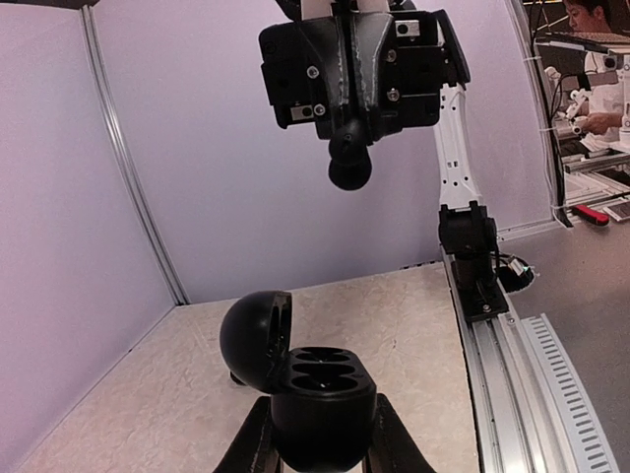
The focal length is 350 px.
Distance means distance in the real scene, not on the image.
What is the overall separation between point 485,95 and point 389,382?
584 millimetres

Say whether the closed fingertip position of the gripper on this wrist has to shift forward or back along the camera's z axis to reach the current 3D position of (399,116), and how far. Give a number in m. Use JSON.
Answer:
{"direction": "forward", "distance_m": 0.086}

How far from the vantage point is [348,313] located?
0.615 meters

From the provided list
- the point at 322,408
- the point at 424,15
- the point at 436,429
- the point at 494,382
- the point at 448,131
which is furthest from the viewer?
the point at 448,131

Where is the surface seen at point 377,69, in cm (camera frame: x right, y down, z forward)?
(2.5, -6.7, 12.6)

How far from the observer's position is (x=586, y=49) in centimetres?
42.0

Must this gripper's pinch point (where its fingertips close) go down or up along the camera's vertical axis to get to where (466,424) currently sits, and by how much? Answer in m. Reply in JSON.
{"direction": "down", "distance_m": 0.148}

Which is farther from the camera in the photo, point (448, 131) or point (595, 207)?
point (595, 207)

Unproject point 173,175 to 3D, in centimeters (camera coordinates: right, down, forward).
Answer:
(-37.3, -16.1, 85.2)

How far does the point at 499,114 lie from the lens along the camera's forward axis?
0.630 metres

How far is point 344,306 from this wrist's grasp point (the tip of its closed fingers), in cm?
55.8

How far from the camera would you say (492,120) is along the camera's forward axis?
0.638 m

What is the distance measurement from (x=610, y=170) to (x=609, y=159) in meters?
0.041

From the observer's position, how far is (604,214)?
56.2 cm

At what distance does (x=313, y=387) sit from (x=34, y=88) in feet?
3.046

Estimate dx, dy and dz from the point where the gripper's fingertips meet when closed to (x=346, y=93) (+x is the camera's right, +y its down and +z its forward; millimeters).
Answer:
(10, -103, 24)

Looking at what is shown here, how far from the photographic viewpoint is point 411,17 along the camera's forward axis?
16.2 cm

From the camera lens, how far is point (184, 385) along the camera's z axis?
532mm

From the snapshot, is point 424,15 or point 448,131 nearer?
point 424,15

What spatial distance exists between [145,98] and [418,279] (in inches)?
31.50

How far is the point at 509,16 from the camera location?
1.787ft

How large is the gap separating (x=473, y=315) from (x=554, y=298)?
0.134 m

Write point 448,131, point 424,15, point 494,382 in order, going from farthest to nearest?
point 448,131 > point 494,382 > point 424,15

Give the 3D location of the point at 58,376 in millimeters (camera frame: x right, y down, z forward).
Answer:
(-536, 290, 544)

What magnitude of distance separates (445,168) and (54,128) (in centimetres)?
85.1

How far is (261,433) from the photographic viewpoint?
74 millimetres
